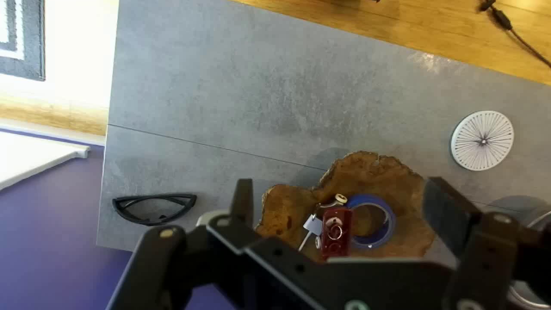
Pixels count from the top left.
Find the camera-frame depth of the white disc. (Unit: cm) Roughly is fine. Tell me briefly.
It's roughly 53 cm from the lens.
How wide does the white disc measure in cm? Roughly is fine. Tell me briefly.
Close to 11 cm.
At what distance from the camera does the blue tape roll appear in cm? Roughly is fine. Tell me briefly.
53 cm or so.
